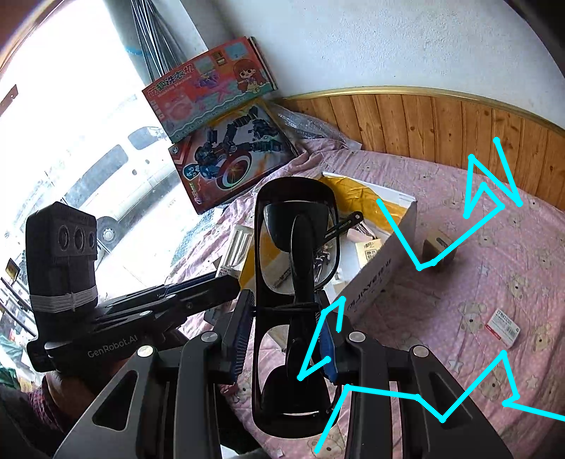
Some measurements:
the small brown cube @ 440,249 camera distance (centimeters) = 30.2
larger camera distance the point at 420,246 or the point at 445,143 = point at 445,143
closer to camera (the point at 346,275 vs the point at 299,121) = point at 346,275
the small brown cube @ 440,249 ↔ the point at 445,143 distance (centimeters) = 38.8
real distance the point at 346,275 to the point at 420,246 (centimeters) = 16.7
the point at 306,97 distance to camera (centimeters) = 70.4
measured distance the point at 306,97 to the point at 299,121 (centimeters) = 10.5
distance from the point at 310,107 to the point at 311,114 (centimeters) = 3.2
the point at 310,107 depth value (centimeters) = 73.1
